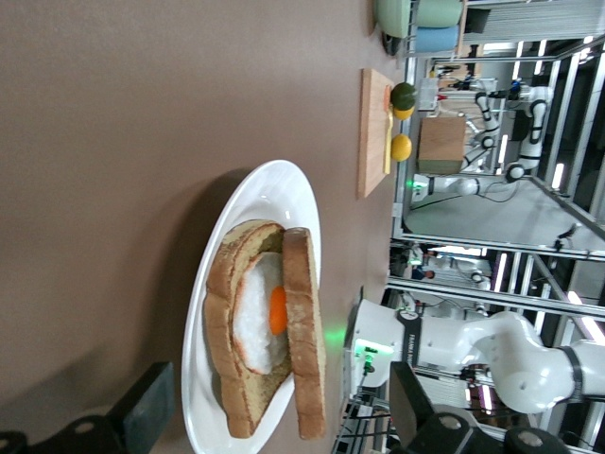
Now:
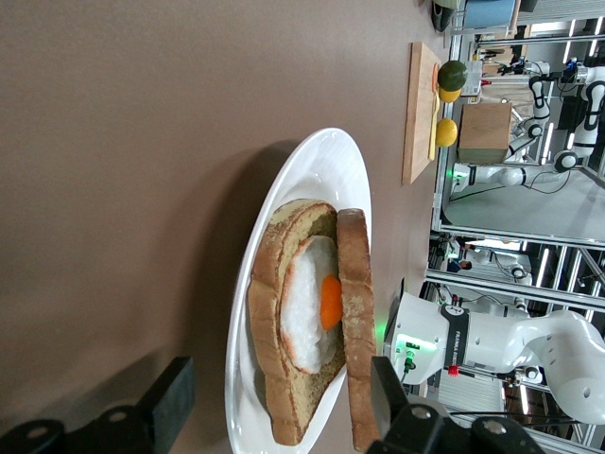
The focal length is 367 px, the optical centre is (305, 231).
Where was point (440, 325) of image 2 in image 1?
[396, 330]
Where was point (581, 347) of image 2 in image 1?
[519, 344]
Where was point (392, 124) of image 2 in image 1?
[345, 144]
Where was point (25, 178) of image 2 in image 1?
[15, 218]
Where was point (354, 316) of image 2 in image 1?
[297, 321]
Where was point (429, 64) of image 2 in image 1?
[380, 87]
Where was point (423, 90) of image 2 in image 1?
[374, 111]
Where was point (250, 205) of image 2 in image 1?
[206, 227]
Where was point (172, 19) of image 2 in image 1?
[134, 80]
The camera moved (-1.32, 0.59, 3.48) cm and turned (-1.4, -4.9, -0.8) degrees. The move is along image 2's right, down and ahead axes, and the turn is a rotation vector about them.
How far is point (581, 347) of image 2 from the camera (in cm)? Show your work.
Match in image 1: (519, 344)
Lens distortion: small
Without the rotation = (519, 344) rotated by (1.4, 4.9, 0.8) degrees = (560, 344)
Parallax in x = 560 - 581 = -21 px
Pixels from centre = 560 - 305 = 255 px
Depth = (focal length * move right - pixels from centre * move ahead) / parallax = (367 * (-1.32) - 255 * 3.48) / (-21) = (-484.44 - 887.4) / (-21) = -1371.84 / (-21) = 65.3 cm
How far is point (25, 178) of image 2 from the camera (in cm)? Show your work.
Match in image 1: (15, 218)
Lens distortion: small
Without the rotation = (15, 218) rotated by (1.4, 4.9, 0.8) degrees = (63, 206)
Parallax in x = 63 - 25 = 38 px
Pixels from centre = 63 - 305 = -242 px
Depth = (focal length * move right - pixels from centre * move ahead) / parallax = (367 * (-1.32) - (-242) * 3.48) / 38 = (-484.44 - (-842.16)) / 38 = 357.72 / 38 = 9.4 cm
